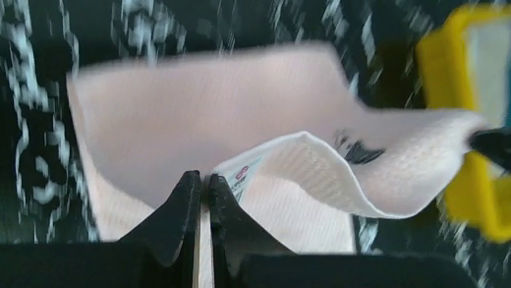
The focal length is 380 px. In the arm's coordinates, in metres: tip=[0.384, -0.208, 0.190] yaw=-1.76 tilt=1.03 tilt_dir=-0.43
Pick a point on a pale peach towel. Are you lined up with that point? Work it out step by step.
Pale peach towel: at (149, 124)
Where the gripper would land if it went straight down: (129, 183)
Gap right in the picture ≈ 0.017 m
Gap up in the picture ≈ 0.049 m
Picture right, in the arm's axes = (cos(yaw), sin(yaw)) = (cos(-1.76), sin(-1.76)) = (-0.188, -0.982)
Picture up, in the arm's axes = (-sin(yaw), cos(yaw)) = (0.982, -0.188)
Move = gap right × picture right + gap up × picture up = 0.017 × (-0.188, -0.982) + 0.049 × (0.982, -0.188) = (0.045, -0.026) m
Target = tip + move = (0.384, -0.208) + (0.045, -0.026) = (0.429, -0.234) m
Distance to move = √(0.045² + (-0.026)²) = 0.052 m
Lined up (within 0.02 m)? 0.052 ≥ 0.02, so no
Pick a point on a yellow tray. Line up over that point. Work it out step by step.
Yellow tray: at (488, 202)
Where the gripper would land if it went straight down: (129, 183)
Gap right in the picture ≈ 0.364 m
Gap up in the picture ≈ -0.018 m
Picture right, in the arm's axes = (cos(yaw), sin(yaw)) = (cos(-1.76), sin(-1.76)) = (-0.188, -0.982)
Picture up, in the arm's axes = (-sin(yaw), cos(yaw)) = (0.982, -0.188)
Move = gap right × picture right + gap up × picture up = 0.364 × (-0.188, -0.982) + (-0.018) × (0.982, -0.188) = (-0.086, -0.354) m
Target = tip + move = (0.384, -0.208) + (-0.086, -0.354) = (0.298, -0.562) m
Distance to move = √((-0.086)² + (-0.354)²) = 0.364 m
Lined up before the move (within 0.02 m)? 0.364 ≥ 0.02, so no
